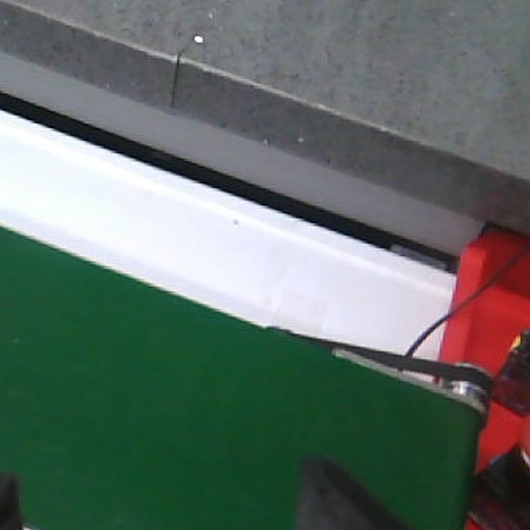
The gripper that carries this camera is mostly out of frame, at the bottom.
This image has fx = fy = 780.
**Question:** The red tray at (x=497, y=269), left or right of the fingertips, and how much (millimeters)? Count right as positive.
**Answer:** 216

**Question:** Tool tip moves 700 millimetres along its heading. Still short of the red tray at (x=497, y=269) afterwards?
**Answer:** No.

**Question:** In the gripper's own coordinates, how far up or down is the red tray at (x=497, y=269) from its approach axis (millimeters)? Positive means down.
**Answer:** 79

